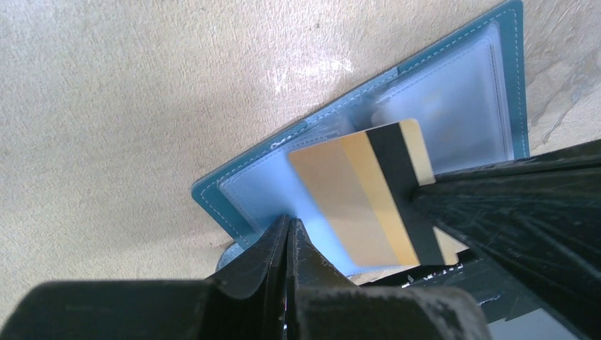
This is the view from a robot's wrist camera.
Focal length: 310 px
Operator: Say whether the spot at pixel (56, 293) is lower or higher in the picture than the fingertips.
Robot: lower
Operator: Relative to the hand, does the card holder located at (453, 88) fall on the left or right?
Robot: right
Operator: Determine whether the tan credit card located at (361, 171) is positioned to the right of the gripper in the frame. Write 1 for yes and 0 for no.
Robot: 1
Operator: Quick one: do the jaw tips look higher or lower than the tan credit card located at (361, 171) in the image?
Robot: lower
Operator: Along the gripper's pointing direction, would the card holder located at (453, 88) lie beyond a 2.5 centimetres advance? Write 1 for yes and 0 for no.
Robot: 1
